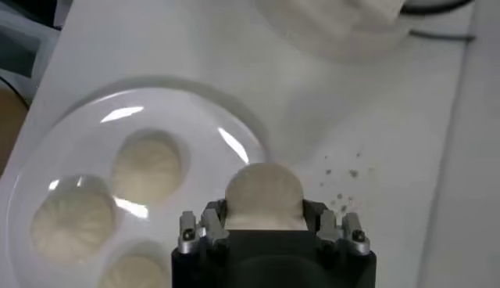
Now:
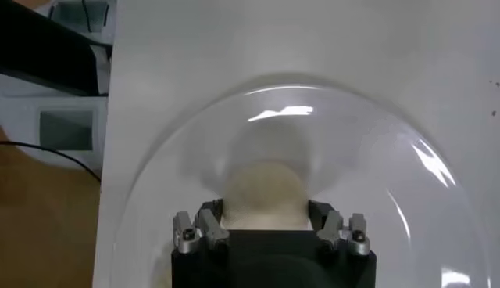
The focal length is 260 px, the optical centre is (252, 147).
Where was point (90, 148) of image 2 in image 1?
[28, 75]
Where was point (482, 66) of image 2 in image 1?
[331, 125]
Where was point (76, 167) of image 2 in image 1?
[7, 87]
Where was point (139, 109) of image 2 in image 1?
[77, 70]
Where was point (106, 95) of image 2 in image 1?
[59, 29]
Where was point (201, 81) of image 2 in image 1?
[135, 66]
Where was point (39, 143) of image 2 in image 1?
out of view
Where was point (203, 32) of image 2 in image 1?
[148, 29]
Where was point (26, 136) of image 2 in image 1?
out of view
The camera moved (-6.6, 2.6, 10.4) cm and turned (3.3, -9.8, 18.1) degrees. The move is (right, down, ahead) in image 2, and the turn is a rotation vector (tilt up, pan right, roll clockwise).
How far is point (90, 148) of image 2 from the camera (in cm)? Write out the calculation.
Same point in image 1: (28, 75)
Lens distortion: small
Corrected for the turn = (28, 75) rotated by (-3.3, 9.8, -18.1) degrees = (90, 155)
Shift in y = 155 − 148 = 7 px, too small to triangulate
Estimated depth ≈ 80.3 cm
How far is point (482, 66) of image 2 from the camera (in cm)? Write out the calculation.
Same point in image 1: (331, 125)
Lens distortion: small
Corrected for the turn = (331, 125) rotated by (-3.3, 9.8, -18.1) degrees = (372, 107)
Shift in x = 372 − 482 = -110 px
Pixels from centre = 372 − 252 = 120 px
Depth = (focal length × move right − pixels from centre × move ahead) ÷ shift = (260 × (-6.6) − 120 × 10.4) ÷ (-110) = (-1716 − 1248) ÷ (-110) = -2964 ÷ (-110) = 26.9 cm
